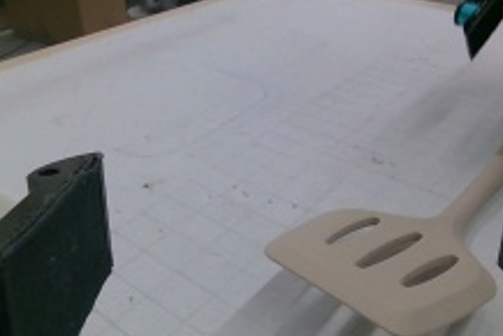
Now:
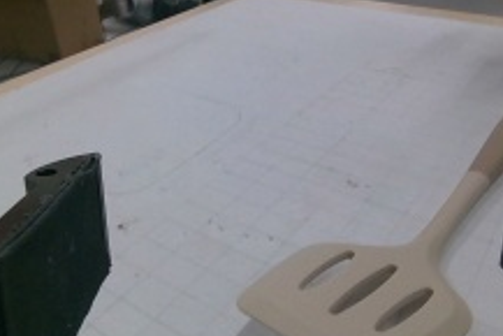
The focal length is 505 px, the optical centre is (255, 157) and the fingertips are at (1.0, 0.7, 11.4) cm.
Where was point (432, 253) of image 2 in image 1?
[456, 227]
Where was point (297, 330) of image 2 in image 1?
[325, 278]
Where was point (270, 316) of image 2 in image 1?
[297, 264]
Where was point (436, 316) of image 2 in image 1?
[461, 280]
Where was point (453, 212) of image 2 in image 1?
[478, 191]
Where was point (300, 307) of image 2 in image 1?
[327, 258]
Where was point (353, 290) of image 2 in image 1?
[379, 250]
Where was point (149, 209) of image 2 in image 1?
[174, 172]
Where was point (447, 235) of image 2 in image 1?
[472, 213]
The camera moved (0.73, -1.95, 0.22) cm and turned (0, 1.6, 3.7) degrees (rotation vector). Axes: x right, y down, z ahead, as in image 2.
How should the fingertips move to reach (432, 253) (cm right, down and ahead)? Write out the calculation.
Match in image 1: (456, 227)
Lens distortion: small
With the camera's turn undone = (456, 227) rotated by (0, -1.6, -3.7) degrees = (444, 214)
Parallax in y = 214 - 253 = -39 px
Pixels from centre = 214 - 157 = 57 px
Depth = (focal length * move down - pixels from centre * move ahead) / parallax = (505 * (-1.95) - 57 * 0.22) / (-39) = (-984.75 - 12.54) / (-39) = -997.29 / (-39) = 25.6 cm
Right of the camera = (x - centre x) * depth / focal length = (432 - 255) * 25.6 / 505 = 9.0 cm
Down from the camera = (y - centre y) * depth / focal length = (253 - 157) * 25.6 / 505 = 4.9 cm
Offset = (right, down, depth) - fingertips = (9.0, 4.9, 25.6) - (1.0, 0.7, 11.4) = (8.0, 4.2, 14.2) cm
Between the fingers? no
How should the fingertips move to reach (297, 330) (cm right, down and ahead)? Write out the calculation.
Match in image 1: (325, 278)
Lens distortion: small
With the camera's turn undone = (325, 278) rotated by (0, -1.6, -3.7) degrees = (318, 273)
Parallax in y = 273 - 330 = -57 px
Pixels from centre = 273 - 157 = 116 px
Depth = (focal length * move down - pixels from centre * move ahead) / parallax = (505 * (-1.95) - 116 * 0.22) / (-57) = (-984.75 - 25.52) / (-57) = -1010.27 / (-57) = 17.7 cm
Right of the camera = (x - centre x) * depth / focal length = (297 - 255) * 17.7 / 505 = 1.5 cm
Down from the camera = (y - centre y) * depth / focal length = (330 - 157) * 17.7 / 505 = 6.1 cm
Offset = (right, down, depth) - fingertips = (1.5, 6.1, 17.7) - (1.0, 0.7, 11.4) = (0.5, 5.4, 6.3) cm
Between the fingers? no
